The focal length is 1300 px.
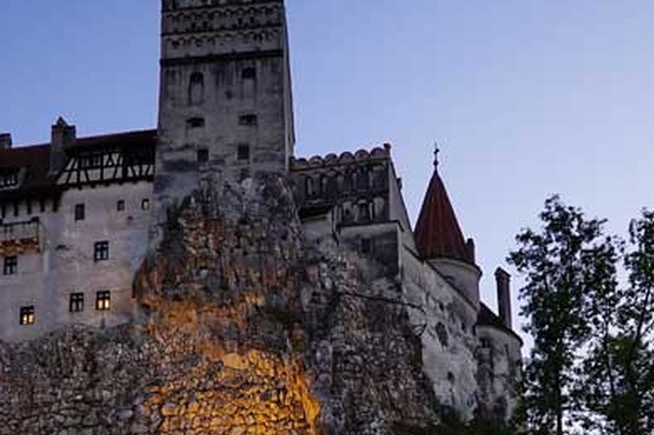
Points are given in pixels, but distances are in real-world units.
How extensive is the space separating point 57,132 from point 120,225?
774 cm

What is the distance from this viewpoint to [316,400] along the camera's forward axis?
5935 centimetres

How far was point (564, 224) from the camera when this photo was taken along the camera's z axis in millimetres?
41687

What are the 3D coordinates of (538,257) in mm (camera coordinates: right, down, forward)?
(6765, 1289, 41929)

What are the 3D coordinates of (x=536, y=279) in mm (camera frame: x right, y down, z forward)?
(6713, 1985, 41901)

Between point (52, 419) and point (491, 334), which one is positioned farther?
point (491, 334)

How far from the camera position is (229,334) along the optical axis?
200 ft

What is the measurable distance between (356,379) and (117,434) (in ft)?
37.1

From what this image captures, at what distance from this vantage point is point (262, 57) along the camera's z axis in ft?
223

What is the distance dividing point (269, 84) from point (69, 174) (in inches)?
445

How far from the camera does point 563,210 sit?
137 ft

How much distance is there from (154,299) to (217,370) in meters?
4.88

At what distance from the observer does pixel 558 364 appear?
130 feet

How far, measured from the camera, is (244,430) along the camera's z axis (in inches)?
2296

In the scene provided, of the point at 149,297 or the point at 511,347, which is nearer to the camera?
the point at 149,297

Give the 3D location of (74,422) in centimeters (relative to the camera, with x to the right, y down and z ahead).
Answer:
(-1176, 954, 5975)

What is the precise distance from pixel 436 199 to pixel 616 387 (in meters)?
37.8

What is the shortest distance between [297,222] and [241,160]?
4.45m

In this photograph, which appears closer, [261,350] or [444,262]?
[261,350]

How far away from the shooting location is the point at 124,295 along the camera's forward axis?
62973 millimetres

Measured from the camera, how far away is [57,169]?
2656 inches
